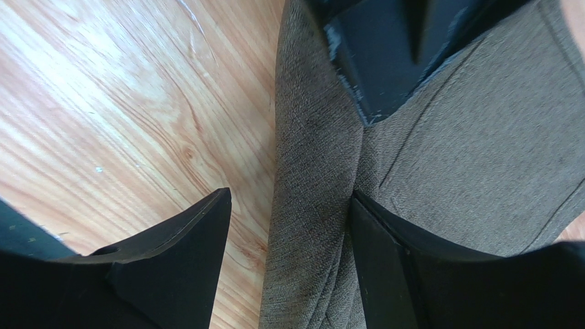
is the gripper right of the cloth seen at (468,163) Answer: nope
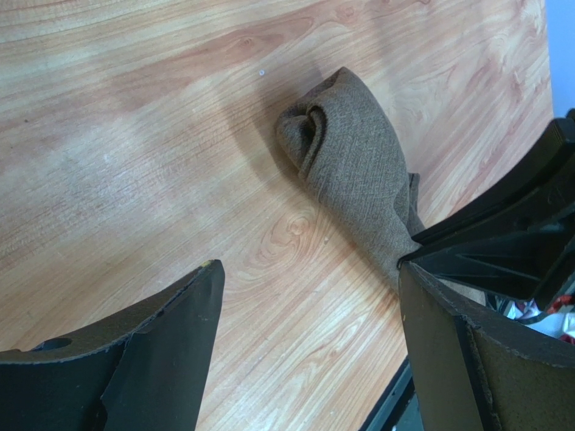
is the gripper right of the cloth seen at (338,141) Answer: nope
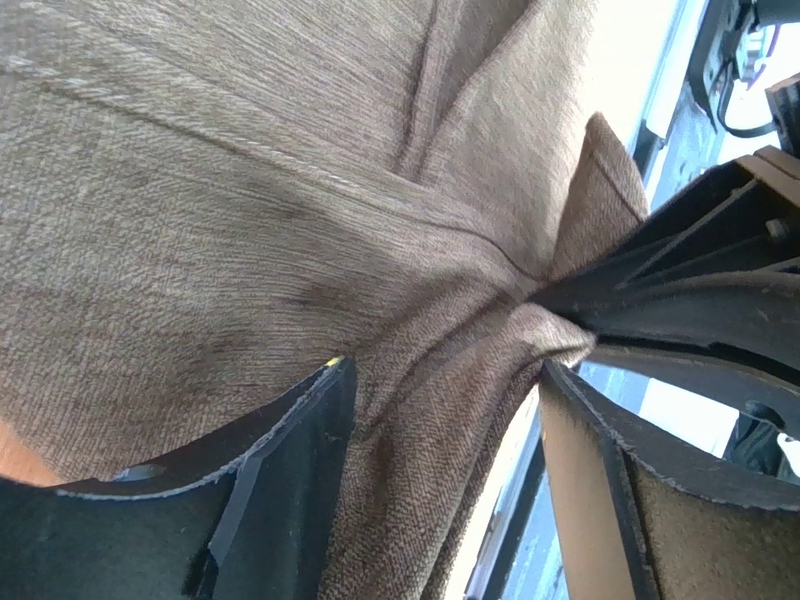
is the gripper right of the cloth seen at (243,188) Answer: yep
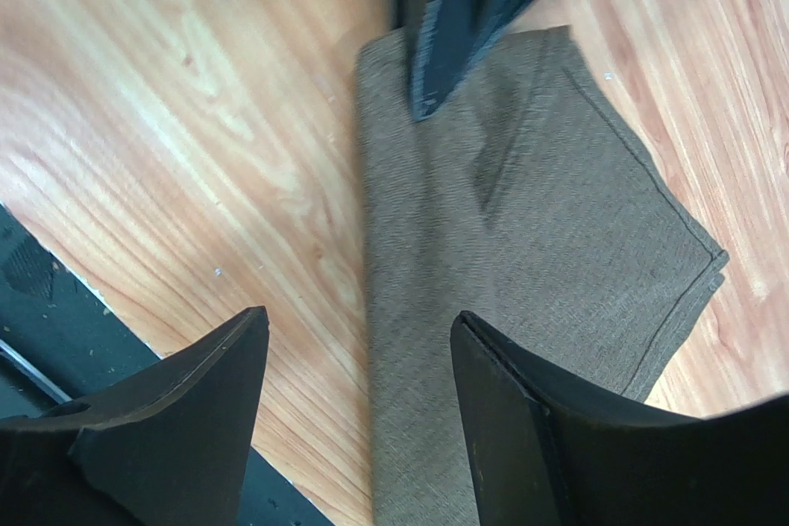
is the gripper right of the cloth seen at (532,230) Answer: nope
